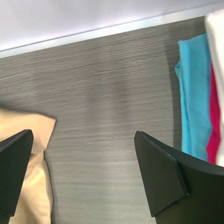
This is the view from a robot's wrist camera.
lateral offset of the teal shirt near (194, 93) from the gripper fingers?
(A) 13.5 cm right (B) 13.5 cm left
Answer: A
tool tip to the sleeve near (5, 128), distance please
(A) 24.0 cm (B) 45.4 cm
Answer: A
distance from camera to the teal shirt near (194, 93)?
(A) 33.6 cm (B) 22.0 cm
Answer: B
